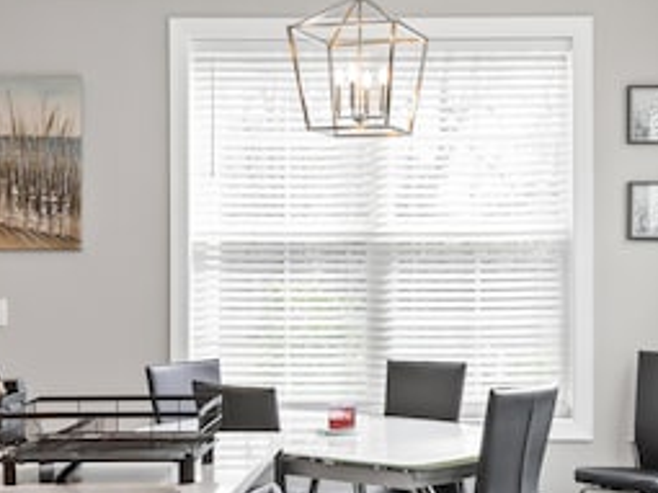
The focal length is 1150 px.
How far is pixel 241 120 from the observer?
17.2 feet

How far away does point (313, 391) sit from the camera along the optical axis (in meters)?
5.20

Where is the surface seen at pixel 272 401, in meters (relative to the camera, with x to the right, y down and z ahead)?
(-0.19, 0.53, 3.94)

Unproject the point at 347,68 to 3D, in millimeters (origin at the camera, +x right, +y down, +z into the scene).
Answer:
(62, -577, 3758)

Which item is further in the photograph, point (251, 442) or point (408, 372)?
point (408, 372)

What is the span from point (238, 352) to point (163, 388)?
0.78 m

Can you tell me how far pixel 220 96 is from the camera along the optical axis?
5.26m

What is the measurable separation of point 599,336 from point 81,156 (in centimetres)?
243

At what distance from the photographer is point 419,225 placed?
203 inches

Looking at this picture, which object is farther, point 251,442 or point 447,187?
point 447,187

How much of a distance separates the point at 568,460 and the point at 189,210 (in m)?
2.02

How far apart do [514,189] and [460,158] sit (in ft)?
0.92

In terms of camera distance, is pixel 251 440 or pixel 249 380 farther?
pixel 249 380

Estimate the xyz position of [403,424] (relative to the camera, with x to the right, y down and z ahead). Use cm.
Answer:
(28, 66, 425)

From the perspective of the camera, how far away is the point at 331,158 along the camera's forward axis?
17.1ft

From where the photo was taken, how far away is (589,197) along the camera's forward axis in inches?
197

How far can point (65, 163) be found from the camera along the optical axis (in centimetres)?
523

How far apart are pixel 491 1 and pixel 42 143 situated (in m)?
2.09

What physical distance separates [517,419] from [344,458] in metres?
0.54

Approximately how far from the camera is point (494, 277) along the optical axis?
202 inches

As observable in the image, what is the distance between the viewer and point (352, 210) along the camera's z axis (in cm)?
519
